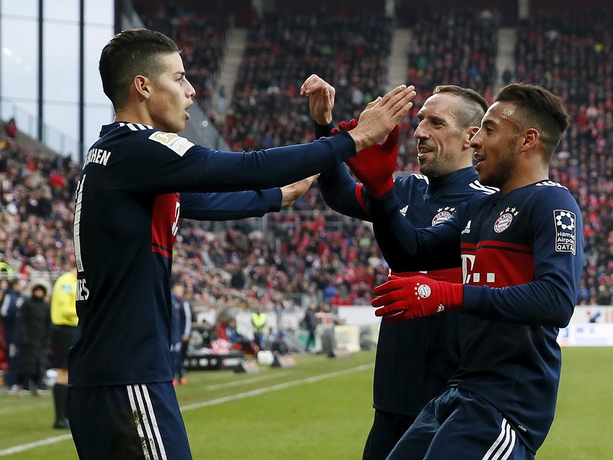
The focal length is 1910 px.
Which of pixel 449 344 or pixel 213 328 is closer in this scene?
pixel 449 344

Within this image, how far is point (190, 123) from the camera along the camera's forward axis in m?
67.6

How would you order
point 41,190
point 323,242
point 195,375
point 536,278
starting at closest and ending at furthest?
point 536,278 → point 195,375 → point 41,190 → point 323,242

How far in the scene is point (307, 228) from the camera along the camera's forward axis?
76063 mm

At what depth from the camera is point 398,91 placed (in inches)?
320

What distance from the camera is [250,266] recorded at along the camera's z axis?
69.4 metres

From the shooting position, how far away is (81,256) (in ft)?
23.7

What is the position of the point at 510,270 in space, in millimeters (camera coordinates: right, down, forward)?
(786, 156, 7385)

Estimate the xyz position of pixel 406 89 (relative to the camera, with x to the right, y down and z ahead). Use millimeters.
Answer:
(429, -607, 8241)

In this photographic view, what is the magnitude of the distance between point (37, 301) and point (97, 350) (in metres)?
25.2

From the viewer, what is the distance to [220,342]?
45.5 metres

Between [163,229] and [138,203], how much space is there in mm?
216

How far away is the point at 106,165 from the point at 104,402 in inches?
35.1

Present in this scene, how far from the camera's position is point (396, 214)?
28.7ft

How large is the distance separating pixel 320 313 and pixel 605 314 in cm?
942

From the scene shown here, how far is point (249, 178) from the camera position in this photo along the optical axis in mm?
7141

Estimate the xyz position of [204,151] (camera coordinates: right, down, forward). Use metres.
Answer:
(-0.38, -0.29, 7.14)

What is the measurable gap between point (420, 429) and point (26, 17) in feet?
235

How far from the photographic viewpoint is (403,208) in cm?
1014

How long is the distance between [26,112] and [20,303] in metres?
35.6

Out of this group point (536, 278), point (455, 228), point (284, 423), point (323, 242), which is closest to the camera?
point (536, 278)

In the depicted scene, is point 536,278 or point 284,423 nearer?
point 536,278

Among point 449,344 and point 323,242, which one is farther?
point 323,242
